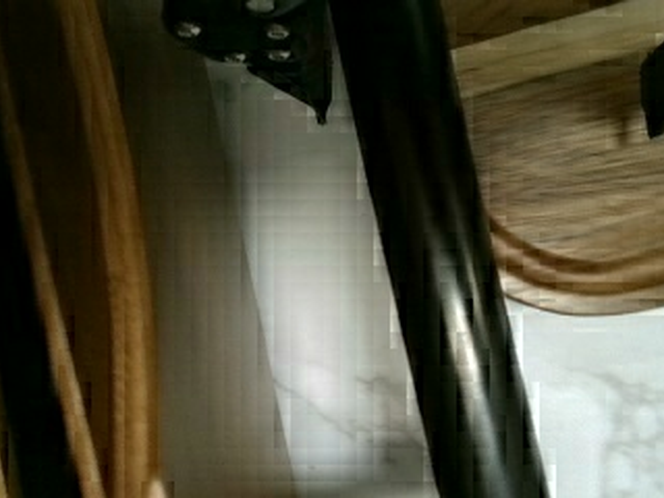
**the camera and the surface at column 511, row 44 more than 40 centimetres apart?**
No

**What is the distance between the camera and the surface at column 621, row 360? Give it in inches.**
Maybe 7.9 inches.

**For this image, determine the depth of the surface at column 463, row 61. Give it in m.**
The surface at column 463, row 61 sits about 0.186 metres away.

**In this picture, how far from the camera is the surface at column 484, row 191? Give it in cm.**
Approximately 18.7 centimetres.

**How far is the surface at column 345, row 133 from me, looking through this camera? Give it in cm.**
It's 20.2 centimetres away.

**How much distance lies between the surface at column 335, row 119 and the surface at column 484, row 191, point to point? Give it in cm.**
They're about 5.2 centimetres apart.

